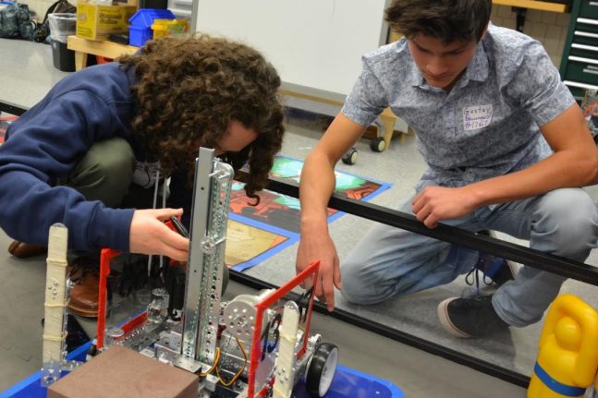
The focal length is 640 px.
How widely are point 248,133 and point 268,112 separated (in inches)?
2.1

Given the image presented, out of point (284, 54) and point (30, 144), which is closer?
point (30, 144)

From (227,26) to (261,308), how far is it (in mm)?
2569

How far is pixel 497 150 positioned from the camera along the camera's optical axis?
1.41 meters

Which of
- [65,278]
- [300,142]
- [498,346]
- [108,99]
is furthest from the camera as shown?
[300,142]

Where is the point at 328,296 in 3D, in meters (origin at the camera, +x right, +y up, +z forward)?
(0.05, -0.18, 1.22)

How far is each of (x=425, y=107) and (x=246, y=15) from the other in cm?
196

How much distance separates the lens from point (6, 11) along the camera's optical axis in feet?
17.3

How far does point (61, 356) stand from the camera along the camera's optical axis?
974 millimetres

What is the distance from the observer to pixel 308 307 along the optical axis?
1.12 m

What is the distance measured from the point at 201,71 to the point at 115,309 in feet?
1.79

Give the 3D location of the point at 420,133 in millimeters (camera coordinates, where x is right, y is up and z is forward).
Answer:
(272, 149, 1451)

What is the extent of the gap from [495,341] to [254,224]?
76 cm

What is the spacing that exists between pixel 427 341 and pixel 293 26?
1.94m

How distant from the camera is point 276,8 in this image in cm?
300

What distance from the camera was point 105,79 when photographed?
3.69ft

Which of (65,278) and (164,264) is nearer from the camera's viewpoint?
(65,278)

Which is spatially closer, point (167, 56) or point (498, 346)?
point (167, 56)

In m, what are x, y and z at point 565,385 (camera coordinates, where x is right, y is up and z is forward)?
(0.48, -0.33, 1.20)

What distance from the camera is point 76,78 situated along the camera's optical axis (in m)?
1.13

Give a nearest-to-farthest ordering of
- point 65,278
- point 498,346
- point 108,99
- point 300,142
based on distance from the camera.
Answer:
point 65,278, point 108,99, point 498,346, point 300,142

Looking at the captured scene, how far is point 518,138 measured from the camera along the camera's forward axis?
1.40 m

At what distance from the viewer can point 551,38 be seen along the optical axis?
12.9 feet
